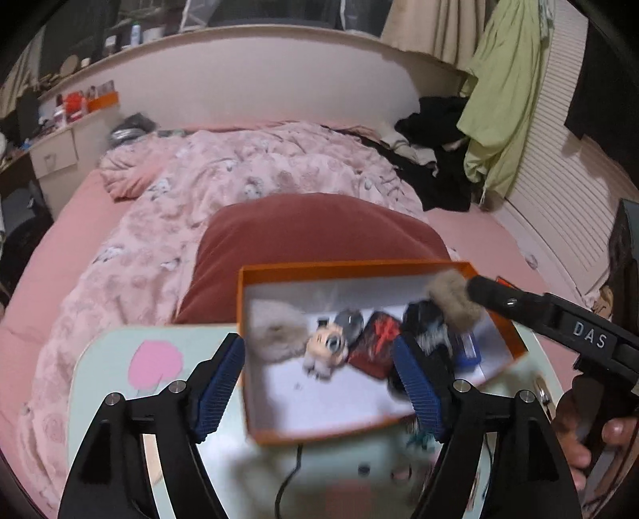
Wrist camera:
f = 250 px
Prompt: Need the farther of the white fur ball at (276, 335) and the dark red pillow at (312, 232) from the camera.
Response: The dark red pillow, I'd say.

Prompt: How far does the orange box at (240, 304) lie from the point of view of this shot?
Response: The depth is 16.2 centimeters.

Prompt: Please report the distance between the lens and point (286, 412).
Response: Depth: 17.0 centimeters.

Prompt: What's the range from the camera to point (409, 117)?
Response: It's 101.8 centimeters away.

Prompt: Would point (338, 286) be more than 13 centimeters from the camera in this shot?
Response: Yes

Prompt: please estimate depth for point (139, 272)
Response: 34.5 centimeters, roughly.

